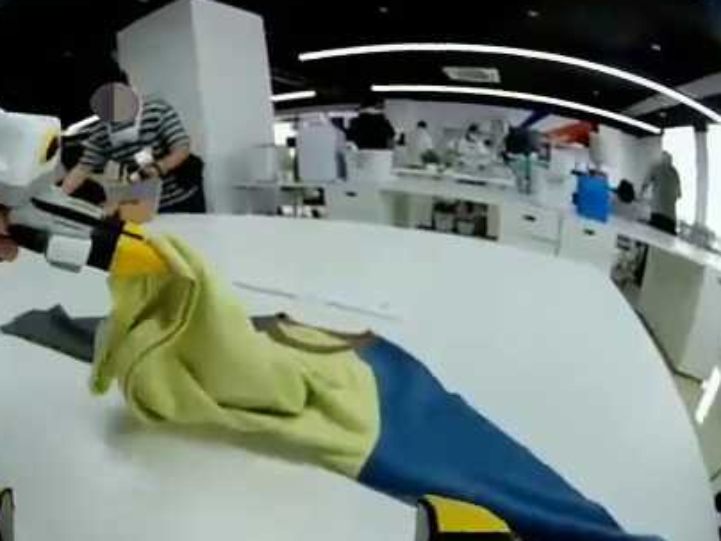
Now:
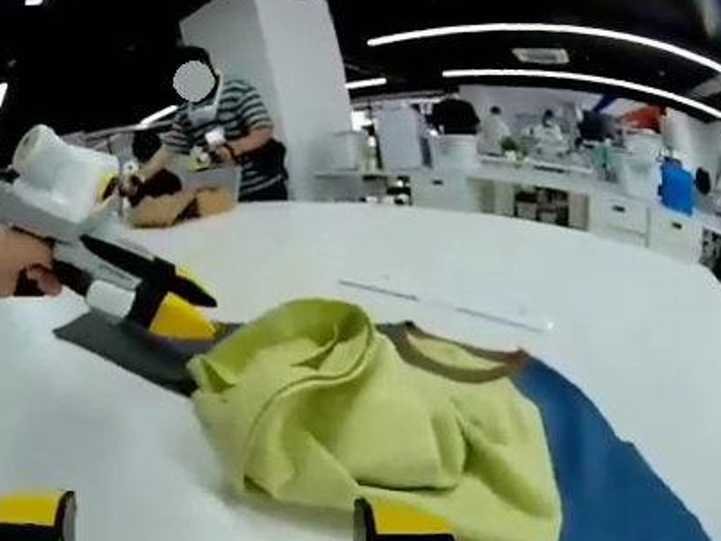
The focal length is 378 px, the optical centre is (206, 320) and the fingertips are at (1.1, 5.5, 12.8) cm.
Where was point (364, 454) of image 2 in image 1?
[222, 385]
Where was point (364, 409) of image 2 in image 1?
[220, 353]
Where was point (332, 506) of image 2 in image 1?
[206, 422]
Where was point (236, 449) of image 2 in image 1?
[126, 379]
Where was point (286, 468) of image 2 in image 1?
[171, 398]
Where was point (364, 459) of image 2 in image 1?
[223, 389]
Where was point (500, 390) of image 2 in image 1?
[344, 357]
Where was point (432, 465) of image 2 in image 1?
[274, 395]
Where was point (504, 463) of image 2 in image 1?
[335, 400]
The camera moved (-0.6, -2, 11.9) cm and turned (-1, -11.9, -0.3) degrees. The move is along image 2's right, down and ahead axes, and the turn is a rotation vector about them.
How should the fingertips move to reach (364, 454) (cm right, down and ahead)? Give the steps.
In image 1: (222, 385)
Lens distortion: too large to triangulate
Depth by eye: about 18.8 cm
Right of the camera: about 8.8 cm
Down from the camera: about 7.4 cm
Offset = (right, down, depth) - fingertips = (8.8, 7.4, 18.8) - (1.1, 5.5, 12.8) = (7.7, 1.9, 6.0) cm
Between the fingers? no
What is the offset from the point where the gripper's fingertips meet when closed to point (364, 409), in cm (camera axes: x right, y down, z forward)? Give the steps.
In image 1: (220, 353)
Lens distortion: too large to triangulate
Depth by eye: about 20.4 cm
Right of the camera: about 9.3 cm
Down from the camera: about 5.2 cm
Offset = (right, down, depth) - fingertips = (9.3, 5.2, 20.4) - (1.1, 5.5, 12.8) = (8.2, -0.3, 7.6) cm
Between the fingers? no
